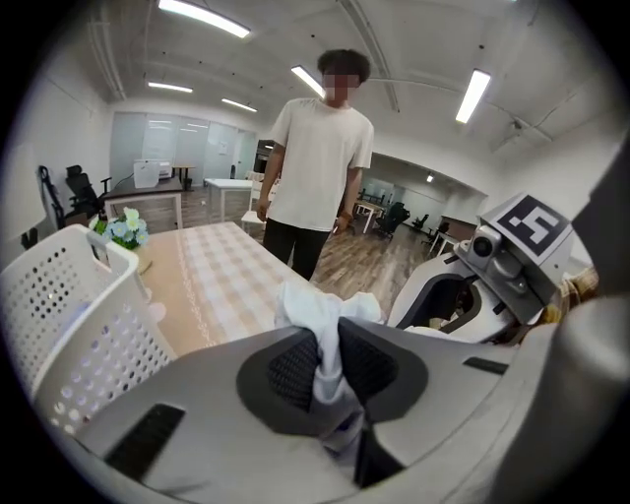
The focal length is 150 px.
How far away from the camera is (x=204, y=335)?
215mm

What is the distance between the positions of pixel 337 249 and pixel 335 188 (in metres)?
1.681

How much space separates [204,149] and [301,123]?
5114 millimetres

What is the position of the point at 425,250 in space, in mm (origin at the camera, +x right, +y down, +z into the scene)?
(2805, 127, 3608)

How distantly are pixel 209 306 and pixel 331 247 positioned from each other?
2123 millimetres

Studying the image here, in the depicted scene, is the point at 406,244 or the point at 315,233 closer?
the point at 315,233

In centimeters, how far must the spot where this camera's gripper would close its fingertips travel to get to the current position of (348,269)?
186.5

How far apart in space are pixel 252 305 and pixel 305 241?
54.1cm

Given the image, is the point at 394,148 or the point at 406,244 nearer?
the point at 394,148

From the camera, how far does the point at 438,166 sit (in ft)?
8.335

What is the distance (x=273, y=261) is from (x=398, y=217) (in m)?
3.869

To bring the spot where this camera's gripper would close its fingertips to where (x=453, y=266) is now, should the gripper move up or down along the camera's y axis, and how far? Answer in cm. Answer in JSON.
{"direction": "up", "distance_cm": 3.4}

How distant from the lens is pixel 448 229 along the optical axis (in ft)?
13.064

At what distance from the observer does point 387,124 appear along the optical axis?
275.5 cm

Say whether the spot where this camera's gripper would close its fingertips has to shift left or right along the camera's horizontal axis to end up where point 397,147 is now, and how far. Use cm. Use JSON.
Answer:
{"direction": "right", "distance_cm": 170.3}

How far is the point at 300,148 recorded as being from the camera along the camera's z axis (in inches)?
24.35

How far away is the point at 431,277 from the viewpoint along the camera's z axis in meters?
0.116

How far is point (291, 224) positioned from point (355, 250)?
1.881m

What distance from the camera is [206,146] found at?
3308mm

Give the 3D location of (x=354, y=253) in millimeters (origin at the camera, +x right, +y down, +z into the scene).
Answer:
(507, 122, 2378)

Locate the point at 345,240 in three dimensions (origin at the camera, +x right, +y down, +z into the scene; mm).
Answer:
(399, -101, 2758)

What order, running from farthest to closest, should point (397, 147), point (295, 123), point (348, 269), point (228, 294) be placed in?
point (397, 147)
point (348, 269)
point (295, 123)
point (228, 294)

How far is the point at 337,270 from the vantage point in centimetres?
183.7

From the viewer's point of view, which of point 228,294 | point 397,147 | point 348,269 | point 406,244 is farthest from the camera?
point 406,244

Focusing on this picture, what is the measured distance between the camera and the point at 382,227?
373.6cm

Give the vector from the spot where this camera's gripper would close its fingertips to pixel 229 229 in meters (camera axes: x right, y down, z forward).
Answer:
(-0.435, -0.127, 0.493)
